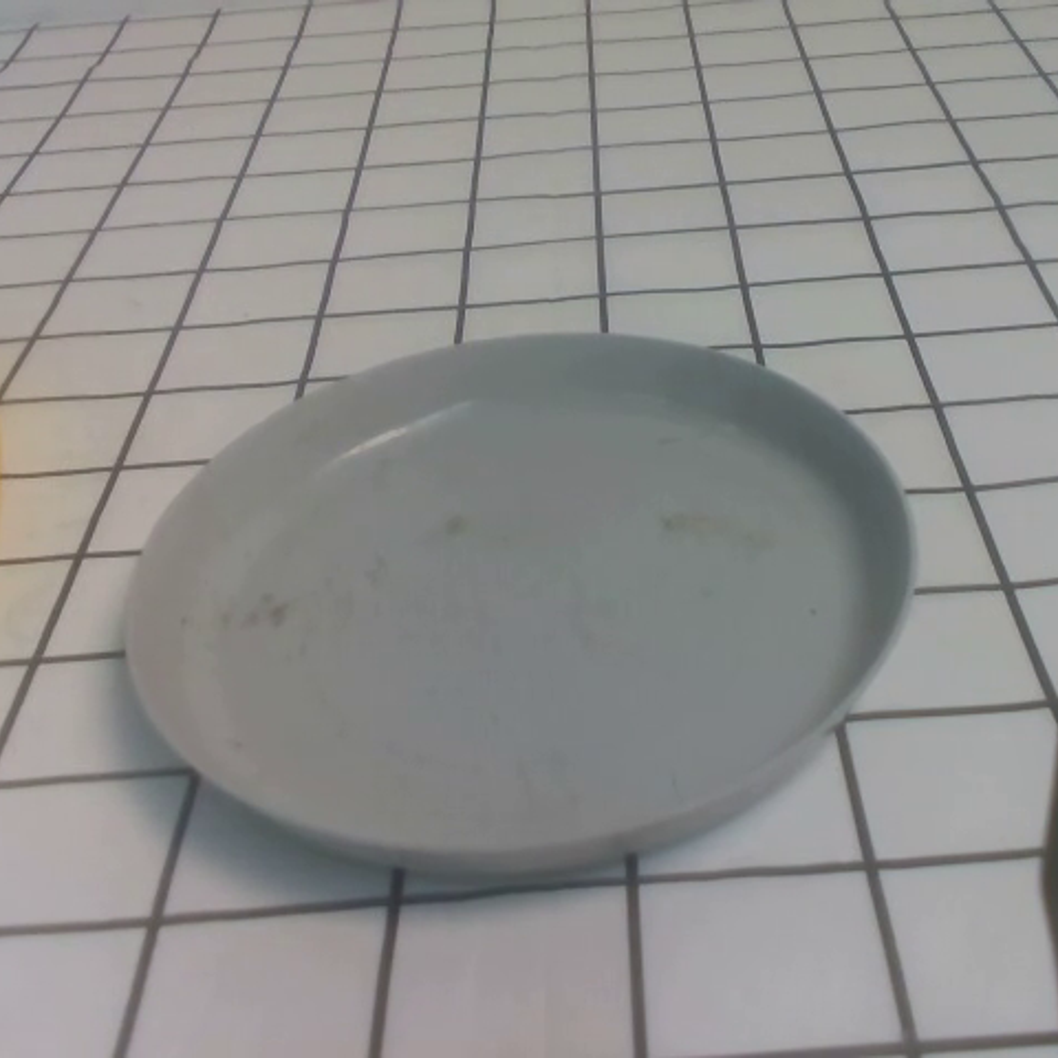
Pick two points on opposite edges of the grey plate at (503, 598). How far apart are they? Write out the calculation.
Actual span ≈ 18.5 cm
Edge pixels: (126, 606), (909, 606)
Span in the image = 909 - 126 = 783 px
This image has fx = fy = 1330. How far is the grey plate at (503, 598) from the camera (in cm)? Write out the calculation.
Depth = focal length · actual span / span in the image = 1330 · 18.5 / 783 = 31.4 cm
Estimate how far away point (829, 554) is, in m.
0.339
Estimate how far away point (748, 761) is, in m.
0.289
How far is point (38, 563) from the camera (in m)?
0.358
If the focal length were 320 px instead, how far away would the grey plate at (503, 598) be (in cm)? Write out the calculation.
Depth = focal length · actual span / span in the image = 320 · 18.5 / 783 = 7.6 cm
